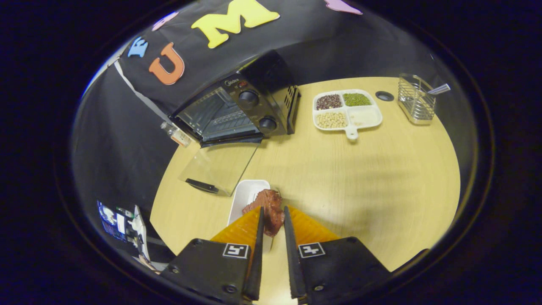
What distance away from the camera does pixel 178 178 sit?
45.0 centimetres

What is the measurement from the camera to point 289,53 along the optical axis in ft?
1.261

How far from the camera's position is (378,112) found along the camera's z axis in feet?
0.736

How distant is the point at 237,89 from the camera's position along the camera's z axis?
0.206m

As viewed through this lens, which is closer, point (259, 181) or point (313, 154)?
point (259, 181)

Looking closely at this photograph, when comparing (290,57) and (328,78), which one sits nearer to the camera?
(290,57)

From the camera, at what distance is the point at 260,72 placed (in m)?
0.213

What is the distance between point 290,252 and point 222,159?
0.366 m

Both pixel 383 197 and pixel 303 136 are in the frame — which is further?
pixel 303 136

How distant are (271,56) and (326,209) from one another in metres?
0.405

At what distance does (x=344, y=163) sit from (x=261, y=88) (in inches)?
8.41

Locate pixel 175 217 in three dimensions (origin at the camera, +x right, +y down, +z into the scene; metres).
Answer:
(-0.358, 0.259, 0.334)

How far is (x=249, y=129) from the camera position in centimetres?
34.4

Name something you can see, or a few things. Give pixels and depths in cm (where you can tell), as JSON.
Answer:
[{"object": "wire basket", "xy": [416, 101]}, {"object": "food", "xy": [270, 208]}, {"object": "white tray", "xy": [244, 195], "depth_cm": 23.6}, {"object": "worktop", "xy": [360, 178], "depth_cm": 19.8}, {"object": "toaster oven", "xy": [237, 110]}]

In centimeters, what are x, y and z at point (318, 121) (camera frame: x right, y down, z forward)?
(9.8, -8.4, 28.7)

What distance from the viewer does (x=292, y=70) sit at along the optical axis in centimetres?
45.6

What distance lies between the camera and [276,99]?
0.256 meters

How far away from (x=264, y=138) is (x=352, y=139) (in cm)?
21.4
